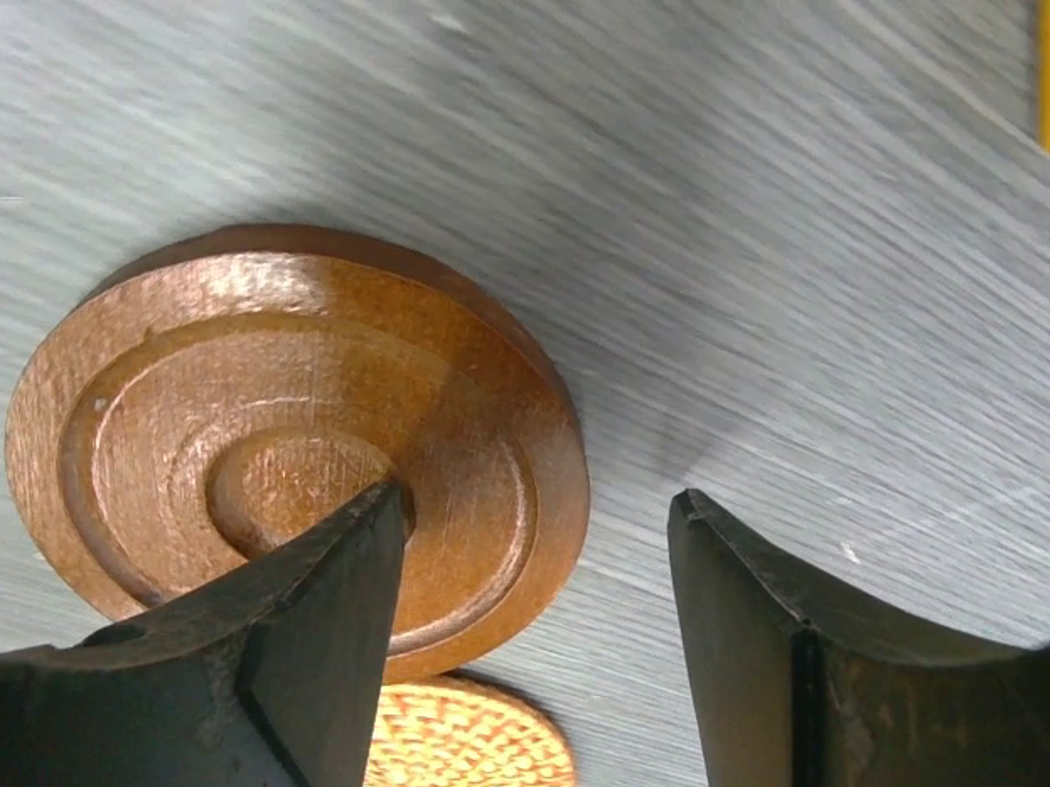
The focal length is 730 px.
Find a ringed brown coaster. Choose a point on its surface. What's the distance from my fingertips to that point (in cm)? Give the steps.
Where the fingertips would meet: pixel (534, 502), depth ≈ 14.9 cm
Ringed brown coaster: pixel (292, 366), depth ≈ 12.8 cm
Ahead = object depth - fingertip depth = 12.8 - 14.9 = -2.1 cm
Right of the fingertips ≈ -4.2 cm
Down from the fingertips ≈ -2.6 cm
Straight-line distance = √(ahead² + right² + down²) = √((-2.1)² + (-4.2)² + (-2.6)²) = 5.4 cm
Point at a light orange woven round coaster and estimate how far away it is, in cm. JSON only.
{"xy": [471, 750], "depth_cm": 20.3}
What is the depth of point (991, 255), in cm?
13.2
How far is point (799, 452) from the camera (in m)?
0.156
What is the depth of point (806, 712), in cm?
6.9
